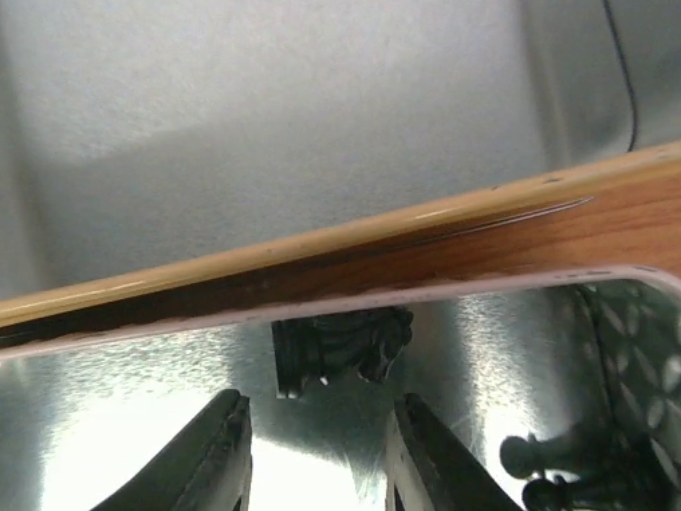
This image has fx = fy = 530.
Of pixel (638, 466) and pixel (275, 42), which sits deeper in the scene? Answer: Pixel (275, 42).
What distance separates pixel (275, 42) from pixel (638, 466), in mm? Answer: Roughly 124 mm.
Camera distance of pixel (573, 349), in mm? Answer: Roughly 121 mm.
